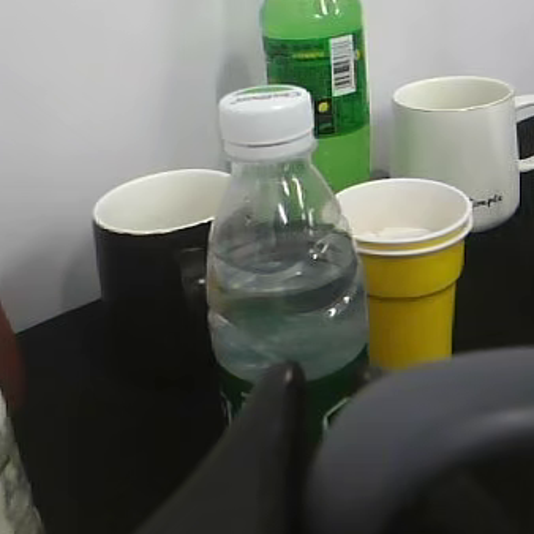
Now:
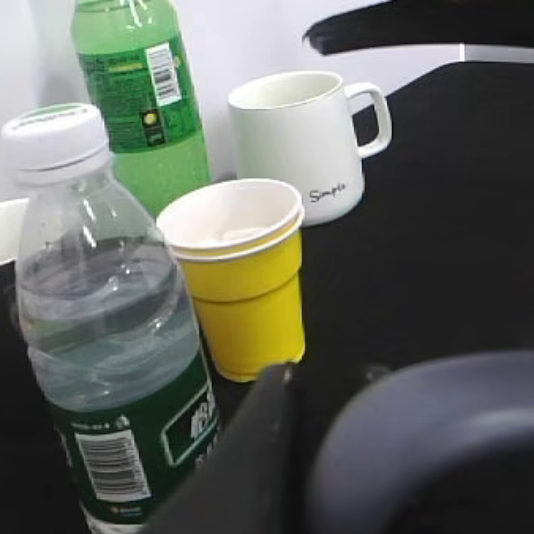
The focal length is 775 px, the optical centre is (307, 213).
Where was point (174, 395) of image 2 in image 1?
[340, 382]
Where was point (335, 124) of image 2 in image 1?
[499, 133]
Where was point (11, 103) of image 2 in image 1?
[193, 77]
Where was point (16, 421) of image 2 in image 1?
[168, 378]
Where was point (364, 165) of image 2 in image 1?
[521, 178]
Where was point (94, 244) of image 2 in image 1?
[286, 223]
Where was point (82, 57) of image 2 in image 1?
[268, 41]
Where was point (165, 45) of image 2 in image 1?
[348, 36]
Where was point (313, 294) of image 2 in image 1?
[461, 303]
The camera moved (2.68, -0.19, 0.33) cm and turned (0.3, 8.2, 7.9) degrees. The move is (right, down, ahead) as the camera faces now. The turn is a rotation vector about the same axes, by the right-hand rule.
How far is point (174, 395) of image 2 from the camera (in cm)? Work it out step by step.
Match in image 1: (340, 382)
Lens distortion: small
Without the rotation = (340, 382) rotated by (-0.3, -8.2, -7.9) degrees = (252, 388)
Shift in x = 252 - 174 = 78 px
Pixels from centre = 252 - 307 = -55 px
Depth = (focal length * move right - pixels from centre * move ahead) / shift = (775 * 2.68 - (-55) * 0.33) / 78 = (2077 - (-18.15)) / 78 = 2095.15 / 78 = 26.9 cm
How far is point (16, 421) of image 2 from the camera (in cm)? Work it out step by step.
Match in image 1: (168, 378)
Lens distortion: small
Without the rotation = (168, 378) rotated by (-0.3, -8.2, -7.9) degrees = (75, 414)
Shift in x = 75 - 16 = 59 px
Pixels from centre = 75 - 307 = -232 px
Depth = (focal length * move right - pixels from centre * move ahead) / shift = (775 * 2.68 - (-232) * 0.33) / 59 = (2077 - (-76.56)) / 59 = 2153.56 / 59 = 36.5 cm
